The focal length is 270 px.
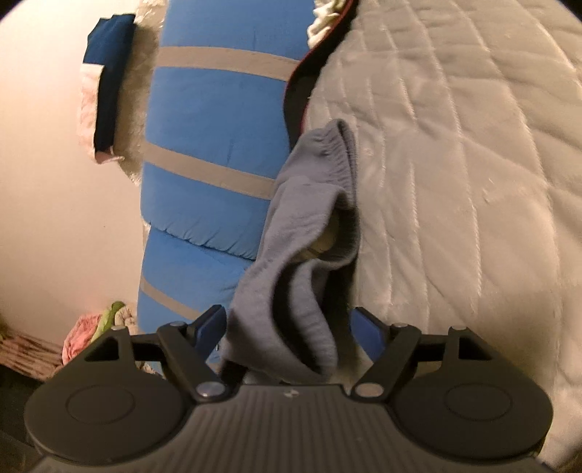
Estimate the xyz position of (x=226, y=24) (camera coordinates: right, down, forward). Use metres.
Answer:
(-0.106, -0.371, 0.332)

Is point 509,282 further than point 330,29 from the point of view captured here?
No

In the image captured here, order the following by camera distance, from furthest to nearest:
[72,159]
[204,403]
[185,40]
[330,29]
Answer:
[72,159] → [185,40] → [330,29] → [204,403]

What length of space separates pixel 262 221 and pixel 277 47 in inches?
12.82

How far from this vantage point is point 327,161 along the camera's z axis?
0.28 meters

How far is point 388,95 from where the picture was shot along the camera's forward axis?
203mm

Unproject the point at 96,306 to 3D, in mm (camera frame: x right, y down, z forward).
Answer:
(-975, 309, 1092)

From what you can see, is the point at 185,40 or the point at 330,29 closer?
the point at 330,29

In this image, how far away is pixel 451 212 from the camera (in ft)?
0.44

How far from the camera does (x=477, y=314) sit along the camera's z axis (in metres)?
0.11

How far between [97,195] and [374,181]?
37.75 inches

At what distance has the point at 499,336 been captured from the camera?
0.09m

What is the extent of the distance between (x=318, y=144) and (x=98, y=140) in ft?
1.80

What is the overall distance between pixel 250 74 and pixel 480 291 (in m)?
0.43

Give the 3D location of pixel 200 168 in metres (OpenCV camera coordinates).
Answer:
(-0.166, -0.144, 0.477)

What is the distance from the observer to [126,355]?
0.06 metres

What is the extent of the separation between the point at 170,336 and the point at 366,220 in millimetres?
188

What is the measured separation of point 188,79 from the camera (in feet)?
1.29

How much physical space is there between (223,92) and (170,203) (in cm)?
25.9

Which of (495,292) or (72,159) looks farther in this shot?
(72,159)

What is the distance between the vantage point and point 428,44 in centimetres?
14.9

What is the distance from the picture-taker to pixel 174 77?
1.298 feet

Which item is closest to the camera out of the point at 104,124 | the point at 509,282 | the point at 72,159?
the point at 509,282
